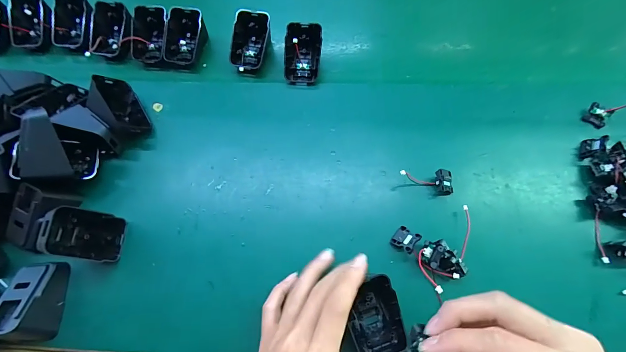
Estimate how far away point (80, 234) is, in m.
0.26
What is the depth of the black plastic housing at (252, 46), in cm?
37.3
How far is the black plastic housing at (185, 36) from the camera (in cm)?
38.1
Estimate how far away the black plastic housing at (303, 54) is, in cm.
36.0
